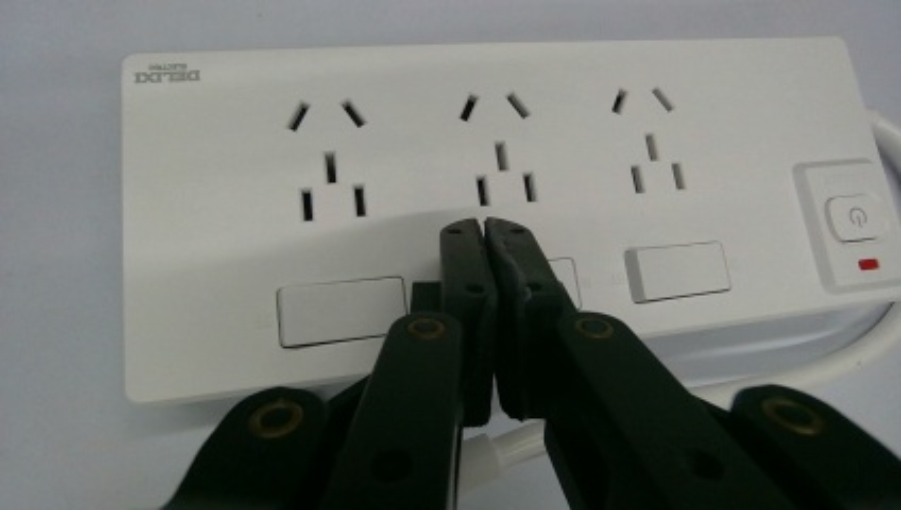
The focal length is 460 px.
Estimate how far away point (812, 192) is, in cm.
13.2
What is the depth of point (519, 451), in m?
0.114
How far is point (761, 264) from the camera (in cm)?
12.7
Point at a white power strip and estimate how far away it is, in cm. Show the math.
Position in the image: (676, 156)
Edge pixels: (123, 228), (890, 205)
Size in the image = √((890 − 123)² + (228 − 205)²) = 767 px
Physical size ≈ 20.8 cm
Depth = focal length × physical size / size in the image = 460 × 20.8 / 767 = 12.5 cm
